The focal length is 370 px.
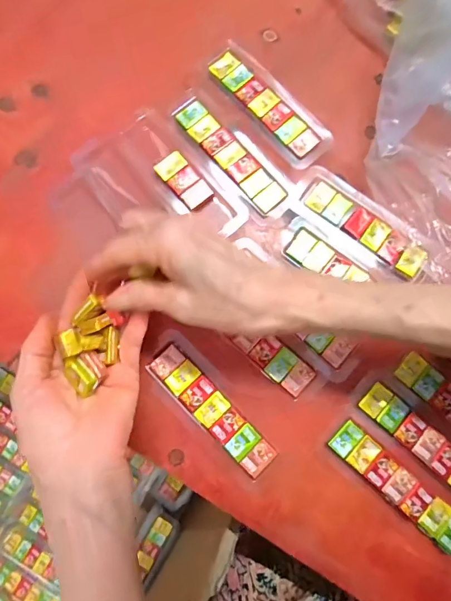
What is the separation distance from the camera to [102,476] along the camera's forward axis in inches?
8.81

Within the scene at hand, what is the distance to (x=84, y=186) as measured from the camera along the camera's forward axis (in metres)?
0.323

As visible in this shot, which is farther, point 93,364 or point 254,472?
point 254,472

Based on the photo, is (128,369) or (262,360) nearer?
(128,369)

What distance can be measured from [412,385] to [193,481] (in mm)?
187

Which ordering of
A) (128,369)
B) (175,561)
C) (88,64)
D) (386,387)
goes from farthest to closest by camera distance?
(175,561), (88,64), (386,387), (128,369)

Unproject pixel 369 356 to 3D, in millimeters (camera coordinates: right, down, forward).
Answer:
(115, 45, 300)

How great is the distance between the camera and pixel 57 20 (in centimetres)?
35.9

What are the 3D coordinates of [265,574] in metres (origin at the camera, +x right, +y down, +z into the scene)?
(0.042, 0.288, 0.393)

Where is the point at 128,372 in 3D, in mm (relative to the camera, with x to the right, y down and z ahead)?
(-68, 50, 261)

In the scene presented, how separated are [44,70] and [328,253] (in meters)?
0.308

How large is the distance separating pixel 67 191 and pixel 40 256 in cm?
6.1

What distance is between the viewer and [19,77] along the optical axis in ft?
1.128

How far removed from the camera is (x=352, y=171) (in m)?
0.329

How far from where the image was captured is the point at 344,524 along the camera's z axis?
0.291 m

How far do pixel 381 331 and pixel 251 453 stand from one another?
0.144 m

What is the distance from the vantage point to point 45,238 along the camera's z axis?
0.323 metres

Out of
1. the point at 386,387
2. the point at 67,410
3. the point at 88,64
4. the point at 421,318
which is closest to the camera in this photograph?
the point at 421,318

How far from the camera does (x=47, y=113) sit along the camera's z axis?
0.338 m

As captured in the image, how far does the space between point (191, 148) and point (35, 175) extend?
14.0cm

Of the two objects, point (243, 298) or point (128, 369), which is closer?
point (243, 298)

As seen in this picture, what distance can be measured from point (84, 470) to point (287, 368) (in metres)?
0.159

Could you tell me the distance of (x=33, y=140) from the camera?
13.15 inches
